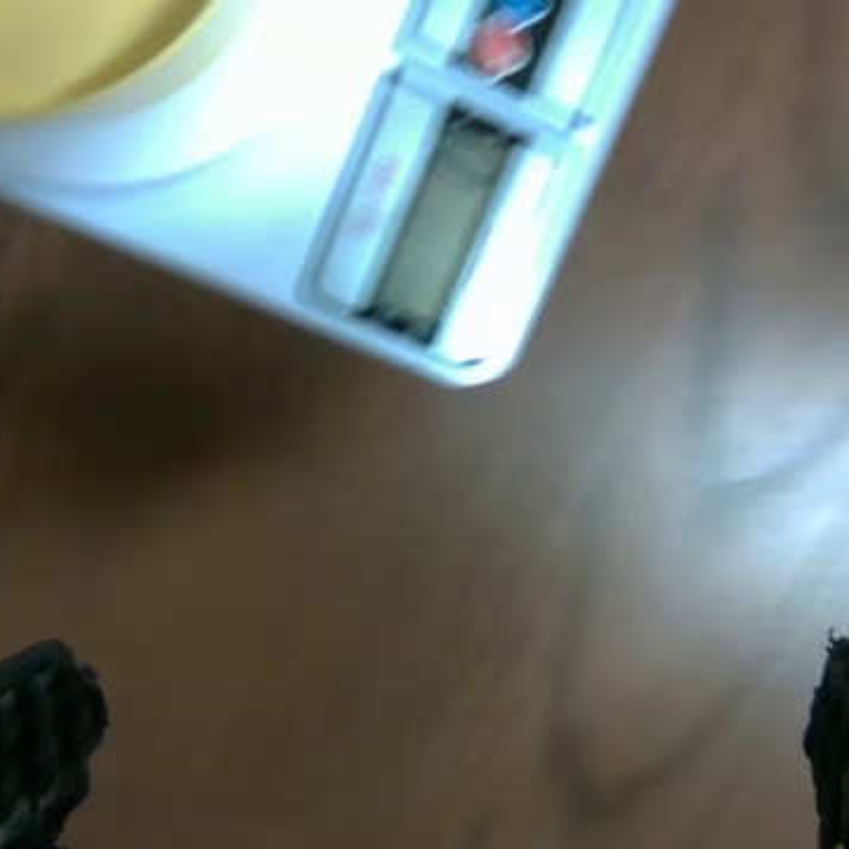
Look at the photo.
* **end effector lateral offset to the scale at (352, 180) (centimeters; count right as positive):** -2.9
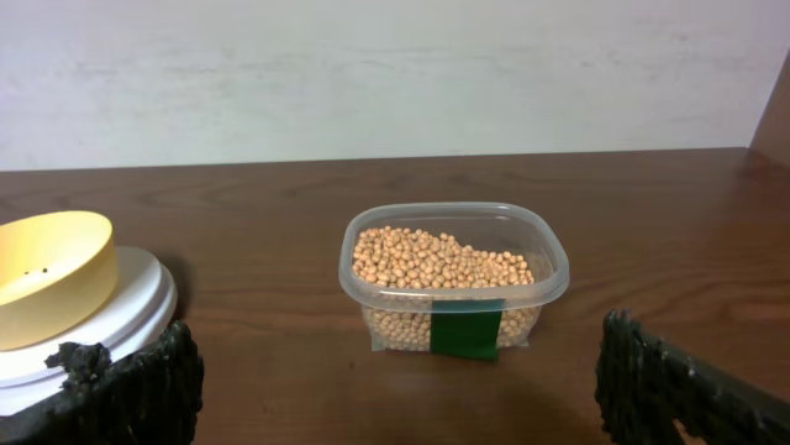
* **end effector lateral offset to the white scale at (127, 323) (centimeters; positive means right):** -18.9
